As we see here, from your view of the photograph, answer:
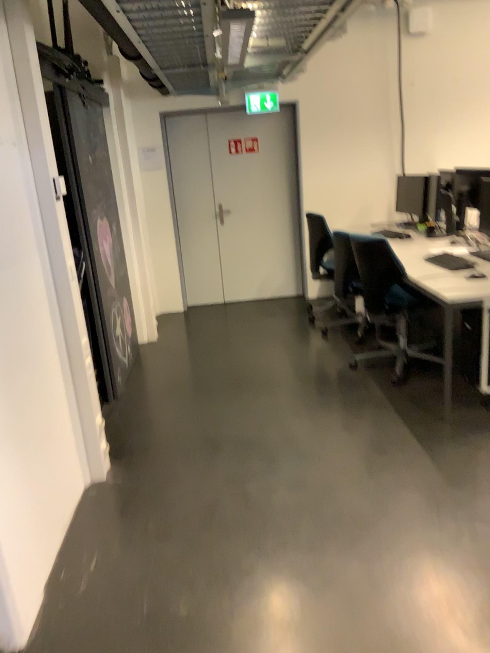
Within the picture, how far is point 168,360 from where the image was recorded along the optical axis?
4.35 metres

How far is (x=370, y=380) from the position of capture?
12.1ft

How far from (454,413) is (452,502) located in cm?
83

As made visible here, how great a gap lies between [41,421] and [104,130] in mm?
2615

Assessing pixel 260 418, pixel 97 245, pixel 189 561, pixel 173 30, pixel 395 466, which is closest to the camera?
pixel 189 561

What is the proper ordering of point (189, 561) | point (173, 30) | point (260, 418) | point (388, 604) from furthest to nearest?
1. point (260, 418)
2. point (173, 30)
3. point (189, 561)
4. point (388, 604)

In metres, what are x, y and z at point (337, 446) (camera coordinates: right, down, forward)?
(0.49, 0.67, 2.90)

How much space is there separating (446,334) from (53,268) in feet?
6.74

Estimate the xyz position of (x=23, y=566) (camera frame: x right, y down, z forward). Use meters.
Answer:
(-0.78, 0.87, 1.93)

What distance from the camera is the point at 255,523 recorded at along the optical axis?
93.0 inches

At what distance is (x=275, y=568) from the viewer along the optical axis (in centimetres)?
209

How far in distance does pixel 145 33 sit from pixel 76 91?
1148 mm

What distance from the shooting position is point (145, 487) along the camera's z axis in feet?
8.82

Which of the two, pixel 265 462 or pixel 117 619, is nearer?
pixel 117 619

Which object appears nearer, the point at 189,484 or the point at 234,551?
the point at 234,551

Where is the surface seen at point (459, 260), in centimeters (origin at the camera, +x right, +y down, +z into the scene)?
(142, -39, 360)

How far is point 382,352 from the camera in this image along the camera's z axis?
3.97m

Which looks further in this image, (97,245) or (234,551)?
(97,245)

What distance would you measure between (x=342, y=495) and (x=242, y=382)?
4.73 ft

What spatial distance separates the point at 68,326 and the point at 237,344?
211cm

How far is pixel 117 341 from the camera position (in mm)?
4184

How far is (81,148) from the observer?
3.85 metres

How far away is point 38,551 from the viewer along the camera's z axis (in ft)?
6.92
